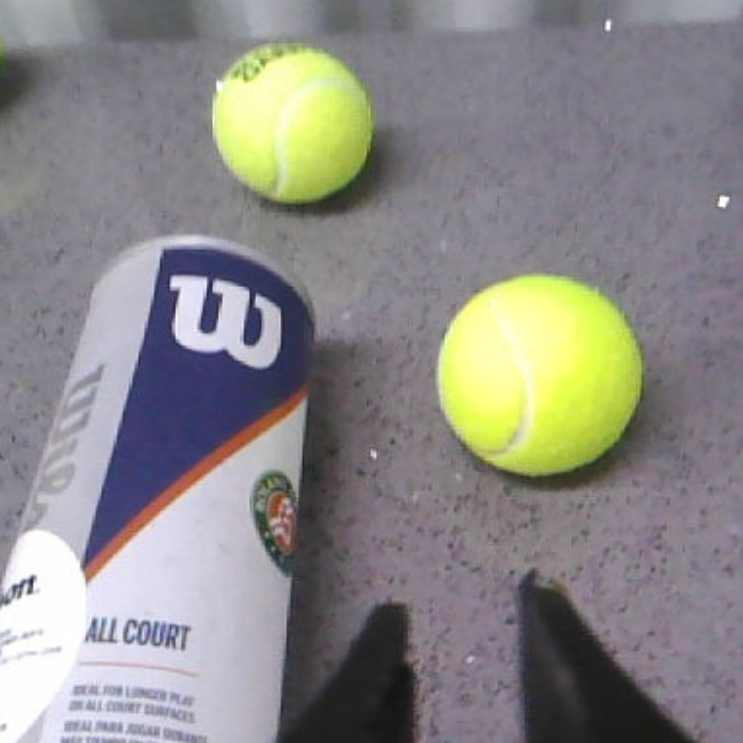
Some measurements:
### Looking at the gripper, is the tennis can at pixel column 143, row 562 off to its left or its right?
left

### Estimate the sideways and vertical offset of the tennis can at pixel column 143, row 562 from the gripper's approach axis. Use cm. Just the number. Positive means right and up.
(-7.2, -3.9)

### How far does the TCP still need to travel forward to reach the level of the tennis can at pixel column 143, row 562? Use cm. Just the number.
9.5

